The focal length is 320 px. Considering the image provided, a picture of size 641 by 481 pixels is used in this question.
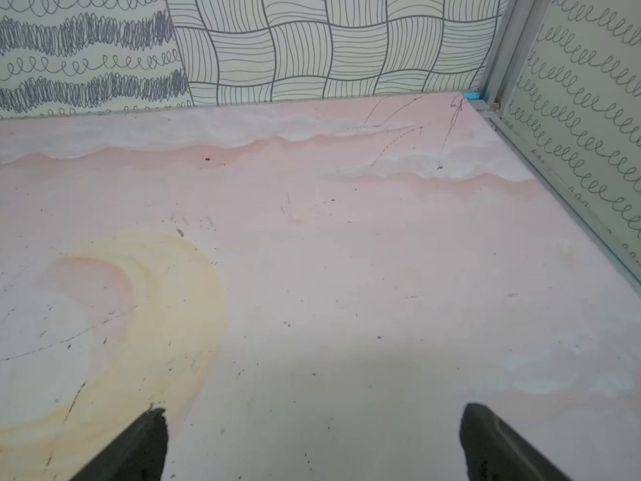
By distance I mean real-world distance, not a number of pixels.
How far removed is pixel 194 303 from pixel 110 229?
10.2 cm

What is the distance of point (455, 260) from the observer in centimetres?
23.3

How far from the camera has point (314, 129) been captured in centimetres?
34.3

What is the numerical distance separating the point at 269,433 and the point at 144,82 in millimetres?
389

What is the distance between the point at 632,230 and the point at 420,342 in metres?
0.253

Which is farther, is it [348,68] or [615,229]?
[348,68]

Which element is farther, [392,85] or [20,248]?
[392,85]

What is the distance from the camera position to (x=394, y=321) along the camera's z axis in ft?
0.658

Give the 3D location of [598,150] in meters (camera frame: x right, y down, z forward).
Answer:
(0.272, -0.082, 0.322)

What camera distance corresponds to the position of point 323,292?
21.3 centimetres

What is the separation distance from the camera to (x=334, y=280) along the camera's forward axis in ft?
0.719

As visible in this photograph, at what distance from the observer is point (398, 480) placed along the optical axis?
149 mm

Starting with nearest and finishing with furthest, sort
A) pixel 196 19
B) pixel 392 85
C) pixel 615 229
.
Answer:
pixel 615 229 → pixel 196 19 → pixel 392 85

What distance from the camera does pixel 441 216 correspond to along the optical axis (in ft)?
0.859

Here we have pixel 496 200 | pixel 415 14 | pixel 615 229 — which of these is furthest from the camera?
pixel 415 14

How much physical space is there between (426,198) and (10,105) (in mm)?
486

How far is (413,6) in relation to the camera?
36.9cm

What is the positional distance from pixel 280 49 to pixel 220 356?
0.333 meters

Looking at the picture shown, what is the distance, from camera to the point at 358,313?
0.203 metres

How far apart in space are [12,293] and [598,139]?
19.95 inches

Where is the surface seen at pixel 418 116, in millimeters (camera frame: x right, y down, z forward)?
(109, -129, 363)

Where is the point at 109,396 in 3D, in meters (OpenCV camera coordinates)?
(-0.113, 0.078, 0.167)

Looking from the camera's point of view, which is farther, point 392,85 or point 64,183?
point 392,85
